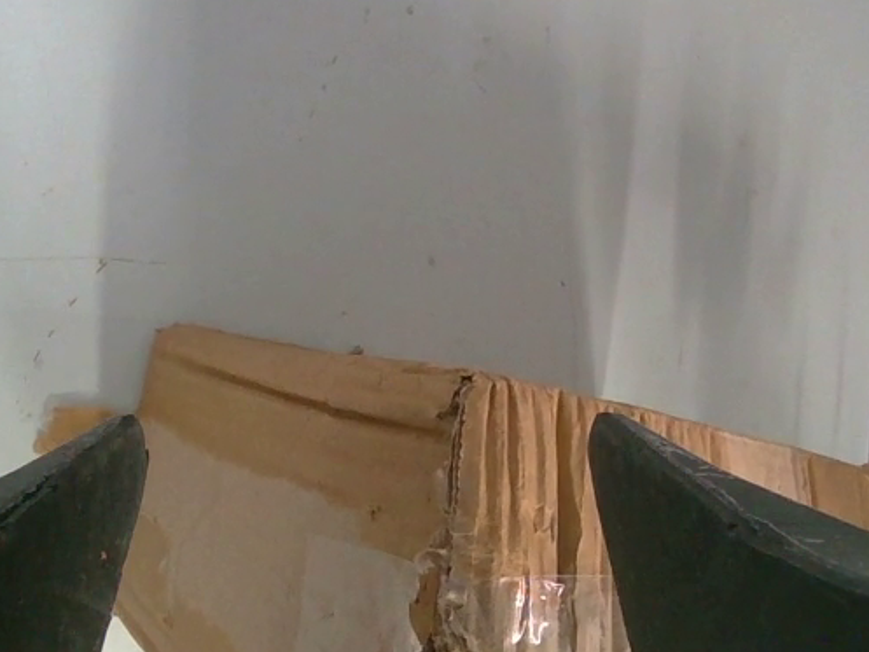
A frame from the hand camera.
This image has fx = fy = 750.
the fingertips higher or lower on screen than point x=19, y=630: higher
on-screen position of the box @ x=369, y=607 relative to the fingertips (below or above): below
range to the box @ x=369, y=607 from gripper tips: 6.5cm
